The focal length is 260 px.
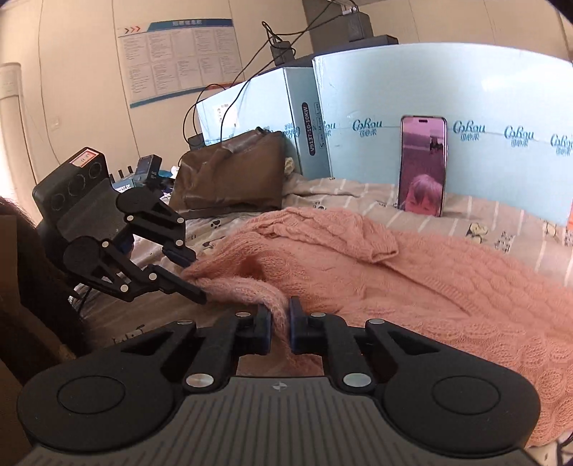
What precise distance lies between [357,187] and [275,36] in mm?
447

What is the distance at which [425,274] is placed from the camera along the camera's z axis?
0.235m

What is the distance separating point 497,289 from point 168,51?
8.396 ft

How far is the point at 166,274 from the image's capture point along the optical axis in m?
0.218

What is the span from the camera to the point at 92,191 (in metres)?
0.237

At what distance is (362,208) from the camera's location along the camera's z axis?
0.405 meters

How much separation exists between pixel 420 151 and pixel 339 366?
384mm

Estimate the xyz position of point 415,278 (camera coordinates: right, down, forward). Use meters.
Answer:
(0.135, 0.039, 0.236)

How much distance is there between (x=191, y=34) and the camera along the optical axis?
71.68 inches

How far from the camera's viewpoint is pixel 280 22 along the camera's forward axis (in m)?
2.365

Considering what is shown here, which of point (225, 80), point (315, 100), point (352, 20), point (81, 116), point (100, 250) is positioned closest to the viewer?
point (100, 250)

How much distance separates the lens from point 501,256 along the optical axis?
214mm

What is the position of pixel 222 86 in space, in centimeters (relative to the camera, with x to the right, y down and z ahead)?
(-51.3, -143.3, 219.7)

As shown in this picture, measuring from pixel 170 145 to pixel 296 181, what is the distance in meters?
1.902

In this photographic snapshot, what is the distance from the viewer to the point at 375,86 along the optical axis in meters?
0.361

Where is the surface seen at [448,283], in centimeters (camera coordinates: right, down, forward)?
(16.3, 4.2, 21.4)

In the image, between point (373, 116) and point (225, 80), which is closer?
point (373, 116)

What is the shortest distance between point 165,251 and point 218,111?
0.611 metres

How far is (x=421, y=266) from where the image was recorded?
0.246 metres

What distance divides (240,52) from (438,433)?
2.909 m

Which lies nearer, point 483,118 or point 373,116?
point 483,118

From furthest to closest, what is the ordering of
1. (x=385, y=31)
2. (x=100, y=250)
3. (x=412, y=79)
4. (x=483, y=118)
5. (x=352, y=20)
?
1. (x=385, y=31)
2. (x=352, y=20)
3. (x=412, y=79)
4. (x=483, y=118)
5. (x=100, y=250)

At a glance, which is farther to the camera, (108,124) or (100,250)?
(108,124)
